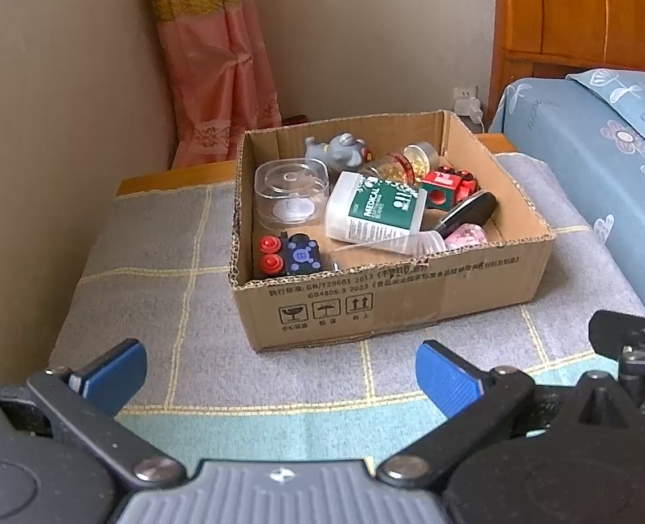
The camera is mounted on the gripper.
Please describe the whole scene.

An open cardboard box holding small toys, containers and other odds and ends sits on a surface covered with a grey cloth with yellow lines. A bed with blue bedding is on the right, and a pink curtain hangs at the back left. A dark gripper with blue pads is open in the foreground.

In this picture, how far from the camera is the cardboard box at <392, 299> (millimetres)?

About 308 millimetres

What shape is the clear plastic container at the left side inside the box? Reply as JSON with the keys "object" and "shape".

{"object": "clear plastic container", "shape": "cylindrical"}

Okay, the grey figurine at <340, 149> versus the red-and-blue toy block at <287, 254>: which one's closer to the camera?

The red-and-blue toy block

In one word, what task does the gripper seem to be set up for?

Picking

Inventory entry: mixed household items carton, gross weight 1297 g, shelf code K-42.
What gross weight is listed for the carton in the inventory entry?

1297 g

